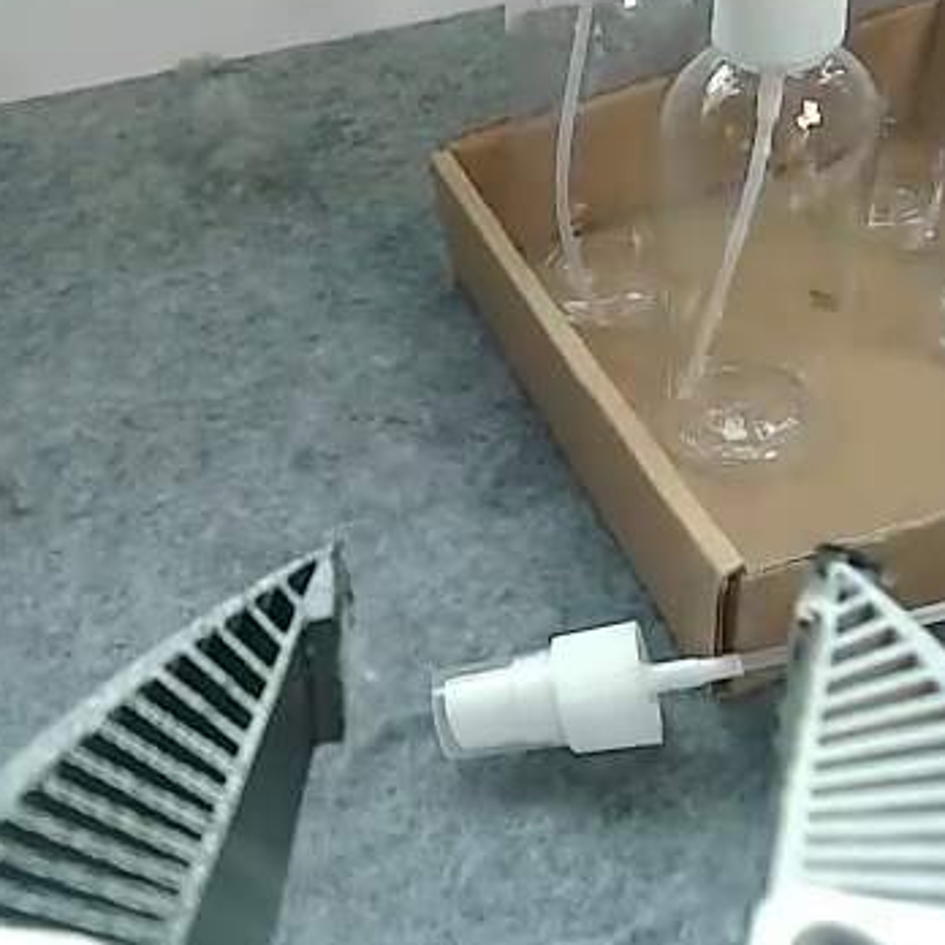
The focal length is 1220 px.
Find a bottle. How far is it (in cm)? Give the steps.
Location: (769, 126)
Edges: (665, 108), (876, 145)
Span in pixels = √((876 − 665)² + (145 − 108)²) = 214 px
Physical span ≈ 4.0 cm
Distance = focal length × physical span ÷ span in pixels = 1220 × 4.0 ÷ 214 = 22.8 cm
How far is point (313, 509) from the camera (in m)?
0.290
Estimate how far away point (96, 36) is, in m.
0.439
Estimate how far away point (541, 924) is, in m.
0.215
